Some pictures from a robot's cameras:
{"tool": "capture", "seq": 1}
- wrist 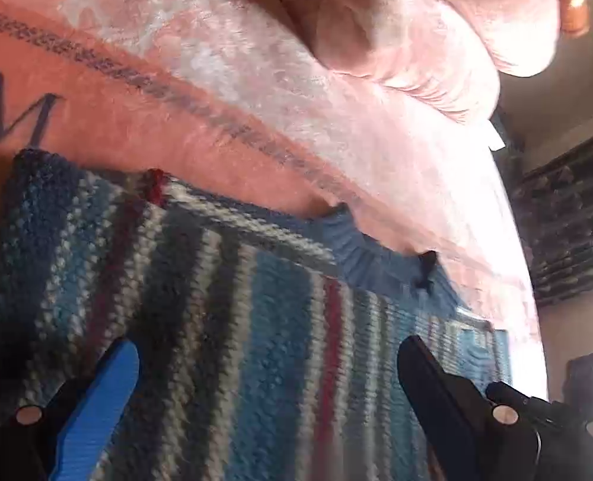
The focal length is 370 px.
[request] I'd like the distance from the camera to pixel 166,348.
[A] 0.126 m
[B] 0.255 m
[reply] A
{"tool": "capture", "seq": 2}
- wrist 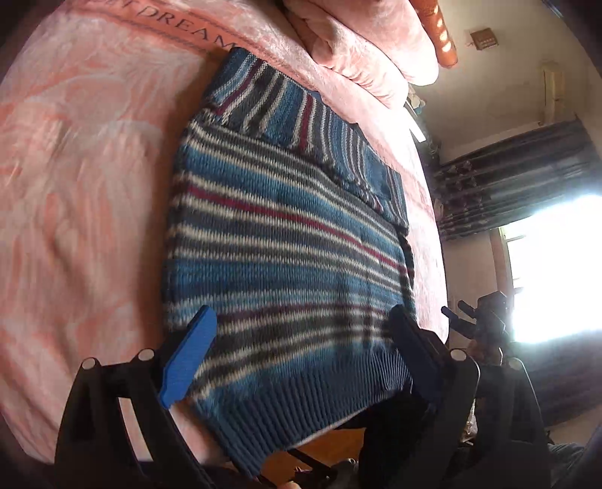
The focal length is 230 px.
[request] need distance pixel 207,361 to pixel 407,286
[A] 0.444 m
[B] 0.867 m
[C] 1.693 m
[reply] A
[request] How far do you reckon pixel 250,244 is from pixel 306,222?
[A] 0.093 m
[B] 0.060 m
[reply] A
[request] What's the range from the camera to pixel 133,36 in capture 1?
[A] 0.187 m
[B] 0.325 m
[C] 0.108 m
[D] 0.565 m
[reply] A
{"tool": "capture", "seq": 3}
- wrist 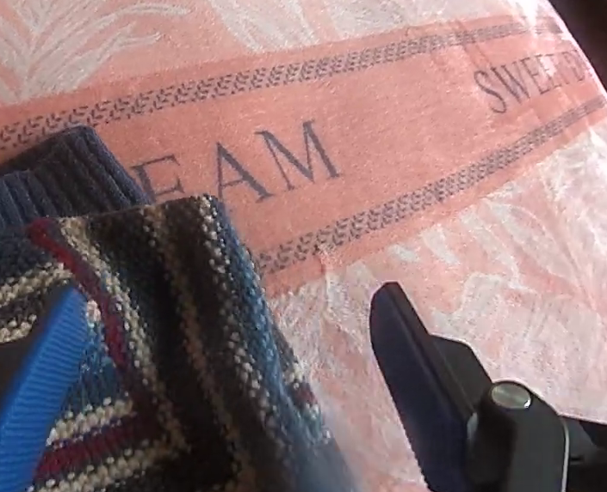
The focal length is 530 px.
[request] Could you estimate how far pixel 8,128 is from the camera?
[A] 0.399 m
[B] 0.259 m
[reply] B
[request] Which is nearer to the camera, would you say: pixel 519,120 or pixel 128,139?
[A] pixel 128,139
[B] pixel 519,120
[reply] A
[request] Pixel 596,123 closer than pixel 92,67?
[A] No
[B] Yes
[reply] A
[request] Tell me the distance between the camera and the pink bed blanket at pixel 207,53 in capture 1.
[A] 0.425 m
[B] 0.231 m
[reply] B
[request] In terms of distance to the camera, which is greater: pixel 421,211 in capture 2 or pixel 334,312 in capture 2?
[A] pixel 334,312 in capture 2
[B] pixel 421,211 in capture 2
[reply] B
